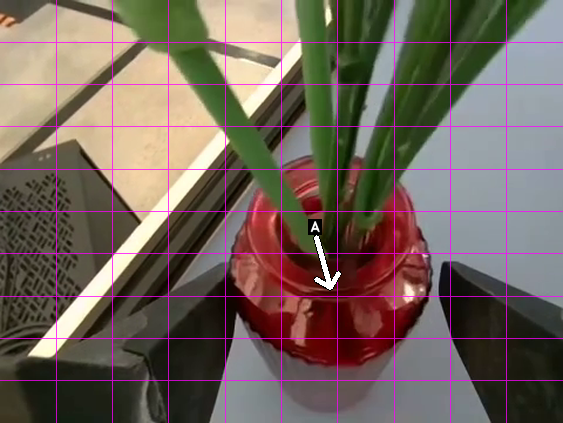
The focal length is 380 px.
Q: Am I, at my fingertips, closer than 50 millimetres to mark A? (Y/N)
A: Y
